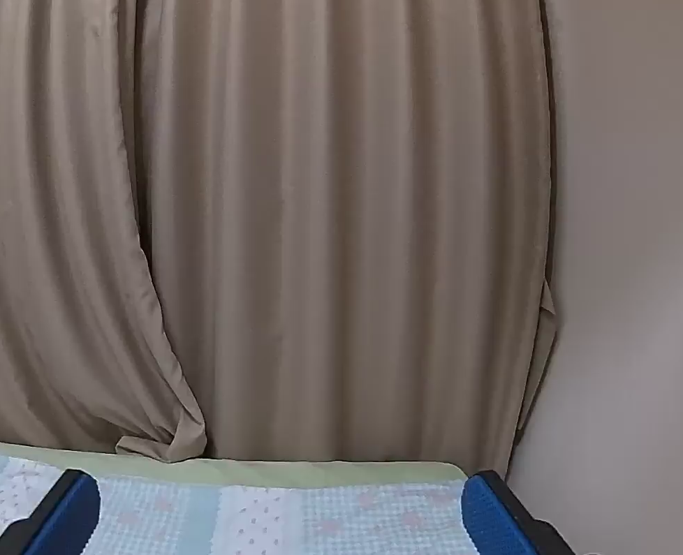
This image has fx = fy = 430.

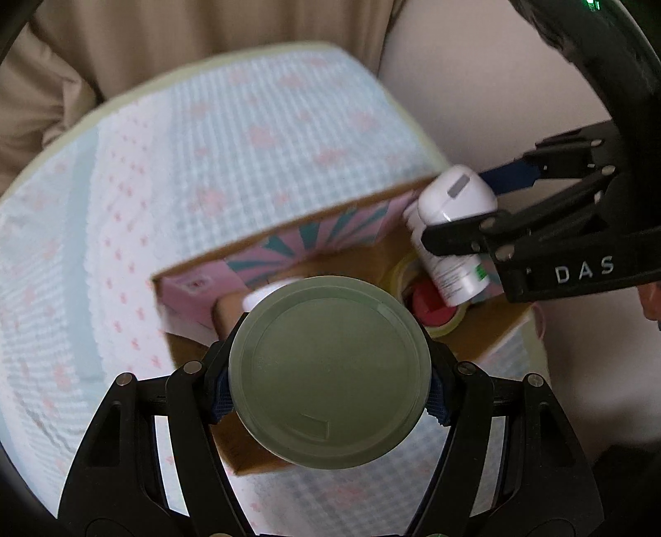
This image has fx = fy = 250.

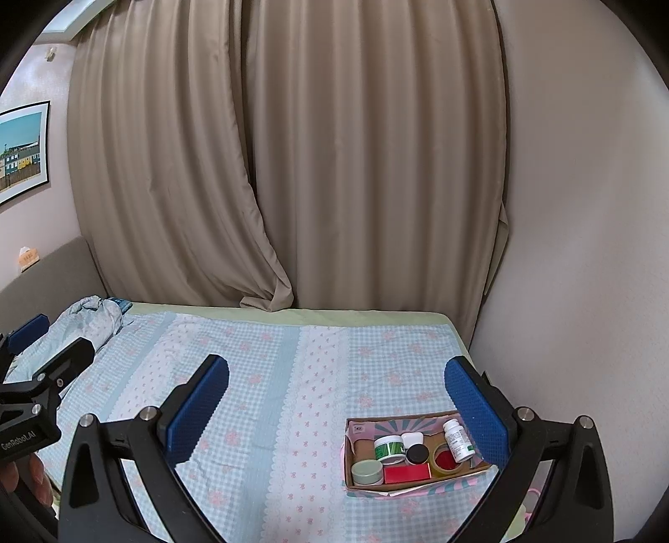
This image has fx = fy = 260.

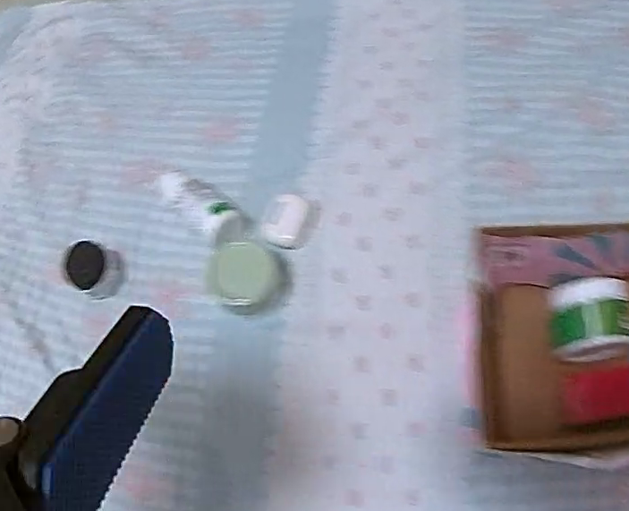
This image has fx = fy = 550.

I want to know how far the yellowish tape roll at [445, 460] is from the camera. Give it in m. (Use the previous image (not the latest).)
0.413

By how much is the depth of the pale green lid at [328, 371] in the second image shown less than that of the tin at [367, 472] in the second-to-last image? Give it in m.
0.325

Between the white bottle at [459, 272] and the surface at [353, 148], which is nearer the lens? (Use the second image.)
white bottle at [459, 272]

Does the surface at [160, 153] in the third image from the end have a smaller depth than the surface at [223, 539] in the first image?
yes

